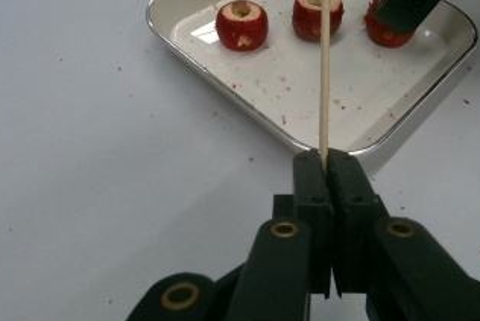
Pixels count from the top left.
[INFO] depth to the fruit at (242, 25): 175 millimeters.
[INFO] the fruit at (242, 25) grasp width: 28 millimeters.
